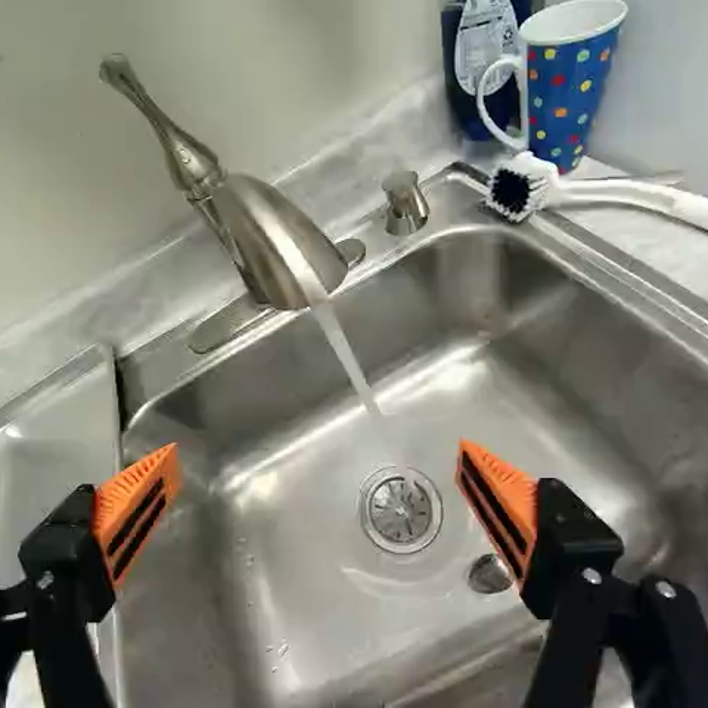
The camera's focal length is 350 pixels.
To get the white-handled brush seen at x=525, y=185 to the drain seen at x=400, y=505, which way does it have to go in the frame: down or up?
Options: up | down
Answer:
down
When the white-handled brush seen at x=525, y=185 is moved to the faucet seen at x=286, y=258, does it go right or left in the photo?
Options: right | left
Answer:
left
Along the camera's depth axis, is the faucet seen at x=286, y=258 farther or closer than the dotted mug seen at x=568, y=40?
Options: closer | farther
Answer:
closer
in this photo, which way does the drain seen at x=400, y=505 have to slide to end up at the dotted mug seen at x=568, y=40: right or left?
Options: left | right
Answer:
right
